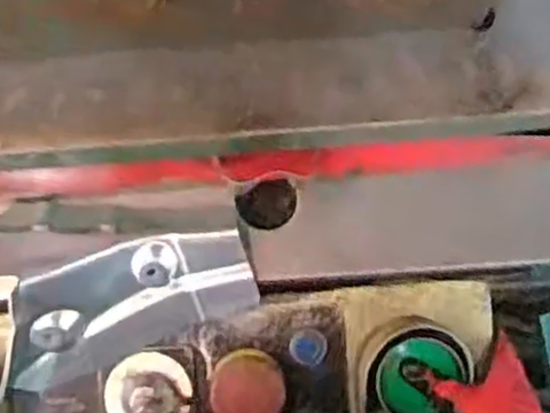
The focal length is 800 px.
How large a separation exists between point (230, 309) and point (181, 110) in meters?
0.184

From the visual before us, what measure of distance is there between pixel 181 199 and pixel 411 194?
218 millimetres

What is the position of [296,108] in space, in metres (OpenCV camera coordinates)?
(0.014, -0.066, 0.536)

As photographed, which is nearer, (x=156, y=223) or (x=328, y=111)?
(x=328, y=111)

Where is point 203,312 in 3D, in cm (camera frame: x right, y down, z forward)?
(-5.7, 8.4, 63.6)

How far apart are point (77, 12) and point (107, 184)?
14.1cm

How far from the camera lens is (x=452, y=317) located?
2.117 feet

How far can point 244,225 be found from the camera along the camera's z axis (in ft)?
2.049

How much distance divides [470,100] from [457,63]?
0.027 metres

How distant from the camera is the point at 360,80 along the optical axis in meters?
0.525

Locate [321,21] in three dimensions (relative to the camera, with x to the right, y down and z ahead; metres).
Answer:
(0.028, -0.112, 0.482)

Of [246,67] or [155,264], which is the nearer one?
[246,67]

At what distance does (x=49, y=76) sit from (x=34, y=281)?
6.30 inches

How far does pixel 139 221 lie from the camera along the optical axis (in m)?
0.621

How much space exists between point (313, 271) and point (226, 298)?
0.073 m

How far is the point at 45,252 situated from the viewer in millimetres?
599

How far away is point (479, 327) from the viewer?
0.651 metres

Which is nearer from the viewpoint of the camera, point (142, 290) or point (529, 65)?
point (529, 65)

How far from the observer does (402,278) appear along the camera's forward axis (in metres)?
0.648

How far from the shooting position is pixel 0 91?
0.515 meters

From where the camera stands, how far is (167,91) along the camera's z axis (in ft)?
1.722
